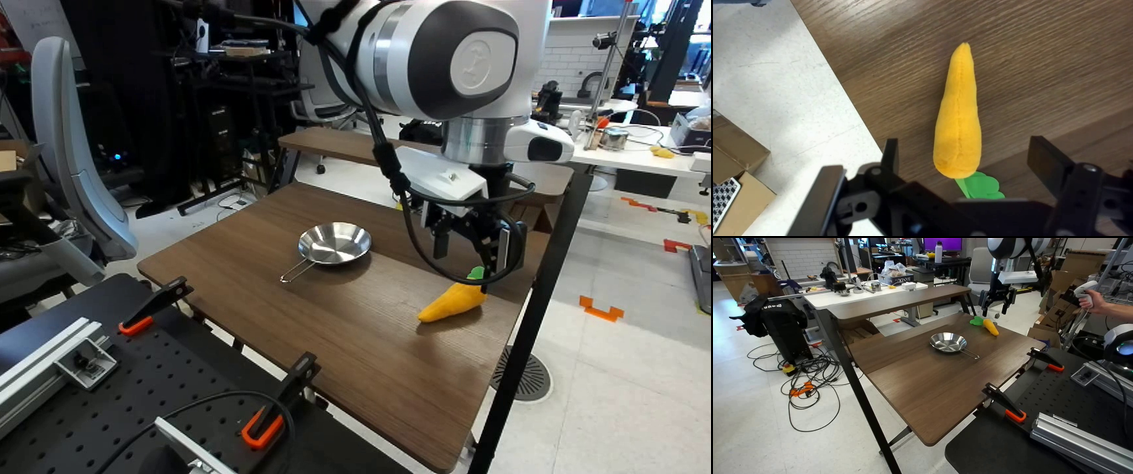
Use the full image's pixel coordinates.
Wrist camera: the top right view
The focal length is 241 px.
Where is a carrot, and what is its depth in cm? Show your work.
Pixel: (958, 124)
Edges: (939, 110), (977, 111)
Size in the image = √((977 - 939)² + (111 - 110)²) = 38 px
True size ≈ 3.1 cm
Distance = focal length × true size / size in the image = 241 × 3.1 / 38 = 19.7 cm
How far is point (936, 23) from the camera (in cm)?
20.3
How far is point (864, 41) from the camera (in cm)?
20.9
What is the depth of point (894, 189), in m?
0.095
